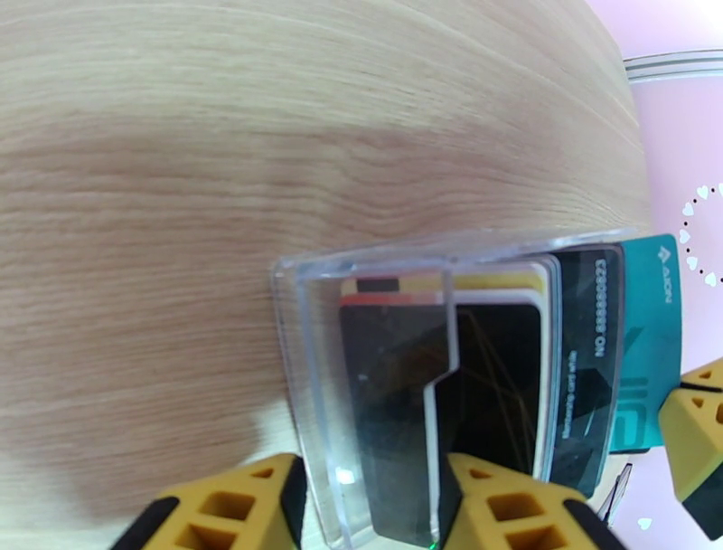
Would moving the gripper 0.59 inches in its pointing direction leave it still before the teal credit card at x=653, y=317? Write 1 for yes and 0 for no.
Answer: 1
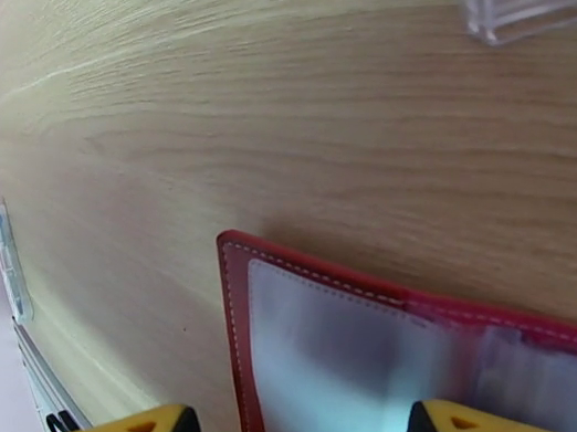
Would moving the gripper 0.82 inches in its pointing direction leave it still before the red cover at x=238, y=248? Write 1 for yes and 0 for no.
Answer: 1
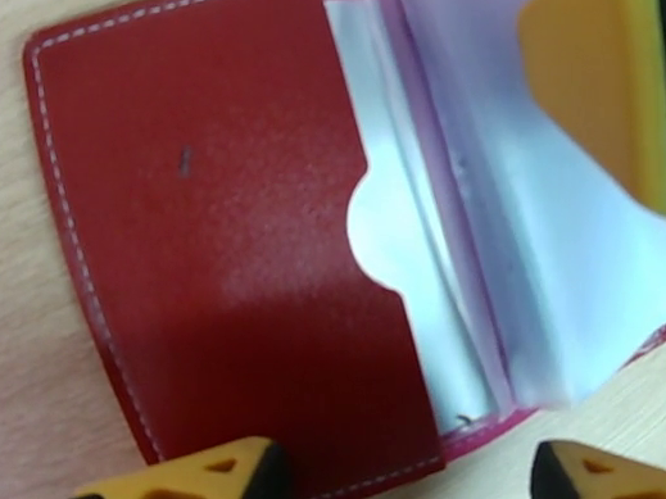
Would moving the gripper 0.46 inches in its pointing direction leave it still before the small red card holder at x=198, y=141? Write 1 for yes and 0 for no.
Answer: 1
